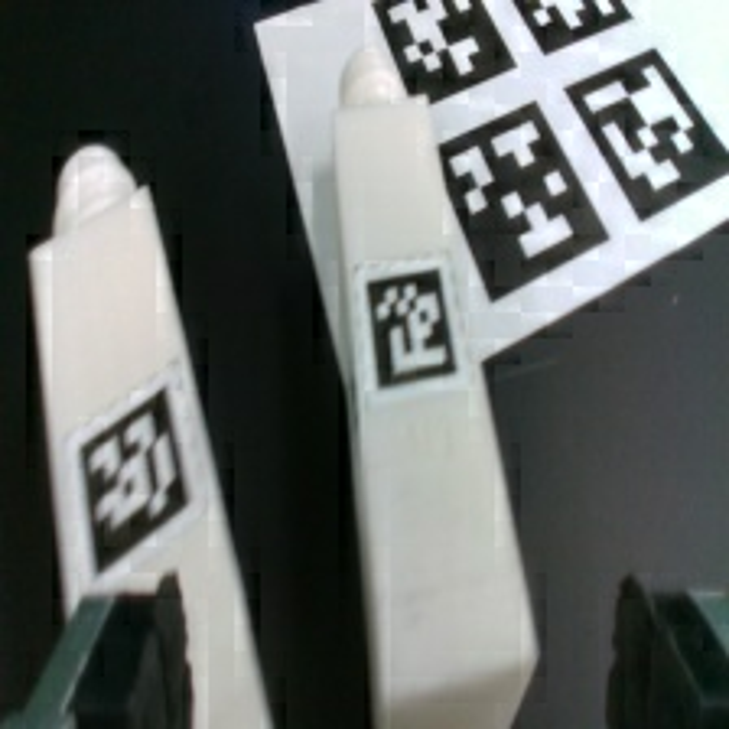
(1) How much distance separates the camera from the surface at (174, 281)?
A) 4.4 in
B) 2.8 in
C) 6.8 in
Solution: C
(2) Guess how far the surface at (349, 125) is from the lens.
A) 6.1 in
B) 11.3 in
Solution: A
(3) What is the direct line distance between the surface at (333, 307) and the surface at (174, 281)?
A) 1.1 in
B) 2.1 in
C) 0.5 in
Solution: B
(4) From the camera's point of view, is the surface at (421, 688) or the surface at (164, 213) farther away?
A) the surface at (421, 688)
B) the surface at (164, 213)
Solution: B
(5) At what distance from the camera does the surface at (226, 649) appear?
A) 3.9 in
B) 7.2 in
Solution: A
